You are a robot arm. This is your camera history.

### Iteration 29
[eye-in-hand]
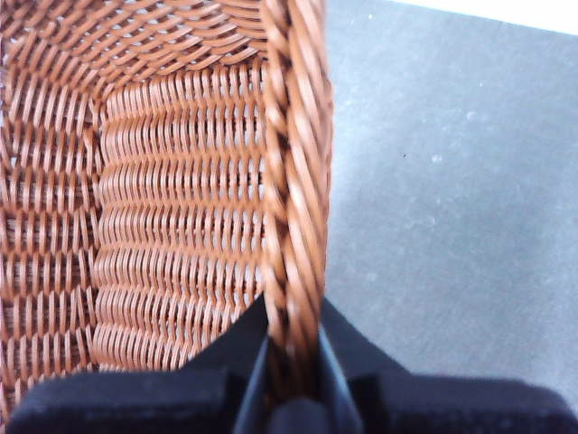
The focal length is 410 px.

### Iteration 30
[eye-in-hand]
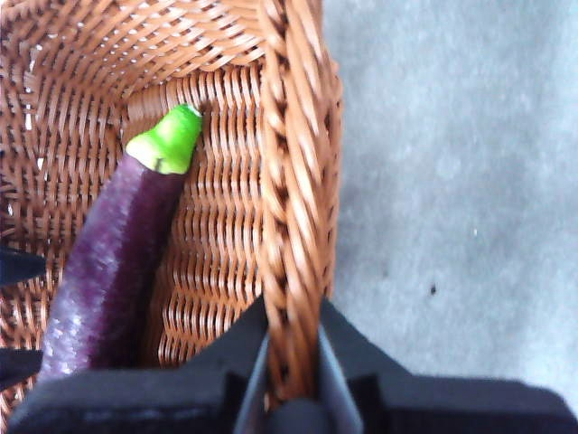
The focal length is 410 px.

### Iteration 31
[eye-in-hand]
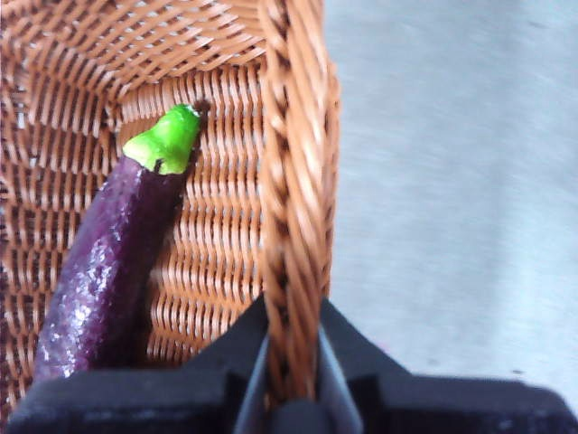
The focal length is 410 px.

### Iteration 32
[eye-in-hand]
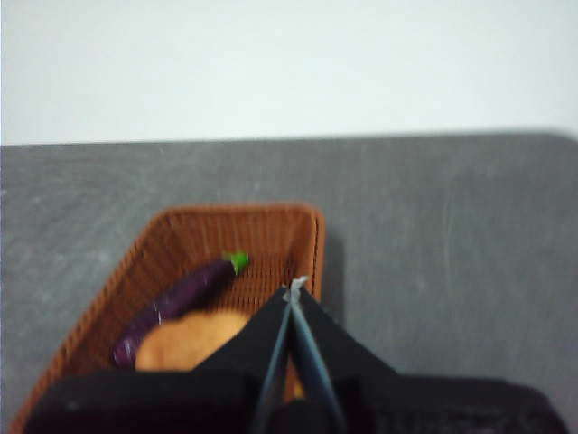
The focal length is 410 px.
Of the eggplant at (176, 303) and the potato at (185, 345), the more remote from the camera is the eggplant.
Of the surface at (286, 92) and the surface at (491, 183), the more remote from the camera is the surface at (286, 92).
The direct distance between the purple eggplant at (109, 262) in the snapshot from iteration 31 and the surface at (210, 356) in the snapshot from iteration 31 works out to 5 inches.
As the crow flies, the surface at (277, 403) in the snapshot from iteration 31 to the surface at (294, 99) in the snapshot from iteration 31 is 3 inches.
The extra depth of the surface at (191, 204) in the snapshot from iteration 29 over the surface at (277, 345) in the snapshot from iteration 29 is 4 inches.
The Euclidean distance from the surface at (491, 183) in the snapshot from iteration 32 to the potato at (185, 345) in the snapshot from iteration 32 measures 19 inches.
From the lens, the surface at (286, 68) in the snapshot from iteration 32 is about 28 inches away.
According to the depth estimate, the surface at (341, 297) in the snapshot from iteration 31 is 12 inches from the camera.
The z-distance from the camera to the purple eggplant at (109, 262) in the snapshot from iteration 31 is 7 inches.
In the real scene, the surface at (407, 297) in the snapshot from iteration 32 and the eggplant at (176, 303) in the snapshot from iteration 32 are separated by 9 inches, point to point.
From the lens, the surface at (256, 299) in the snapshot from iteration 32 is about 16 inches away.
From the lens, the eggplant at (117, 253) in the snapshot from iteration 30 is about 7 inches away.
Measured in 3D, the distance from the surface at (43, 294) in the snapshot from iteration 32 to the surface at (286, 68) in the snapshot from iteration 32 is 20 inches.
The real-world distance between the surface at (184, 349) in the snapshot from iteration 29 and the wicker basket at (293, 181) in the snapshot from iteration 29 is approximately 5 inches.
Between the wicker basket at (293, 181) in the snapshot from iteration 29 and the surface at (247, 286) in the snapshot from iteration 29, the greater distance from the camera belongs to the surface at (247, 286) in the snapshot from iteration 29.
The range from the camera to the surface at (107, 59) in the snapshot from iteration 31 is 8 inches.
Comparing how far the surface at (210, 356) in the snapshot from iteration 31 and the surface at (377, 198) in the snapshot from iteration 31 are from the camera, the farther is the surface at (377, 198) in the snapshot from iteration 31.
